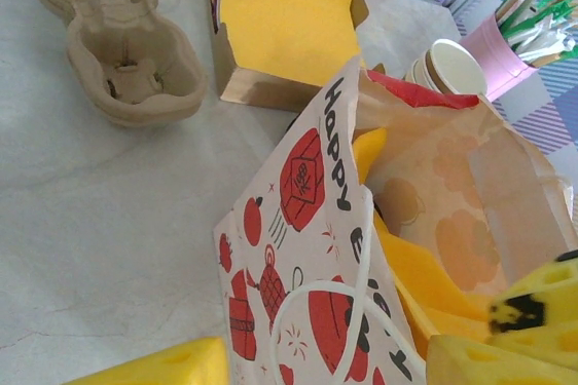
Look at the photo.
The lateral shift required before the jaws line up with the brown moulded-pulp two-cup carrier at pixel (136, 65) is 18.4 cm to the left.
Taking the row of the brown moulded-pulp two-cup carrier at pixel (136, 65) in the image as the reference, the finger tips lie below it.
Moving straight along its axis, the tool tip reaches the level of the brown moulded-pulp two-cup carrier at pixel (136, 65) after 34.7 cm.
